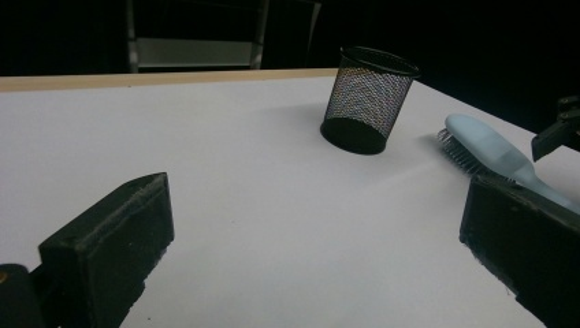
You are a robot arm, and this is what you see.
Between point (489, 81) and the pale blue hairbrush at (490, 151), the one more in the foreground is the pale blue hairbrush at (490, 151).
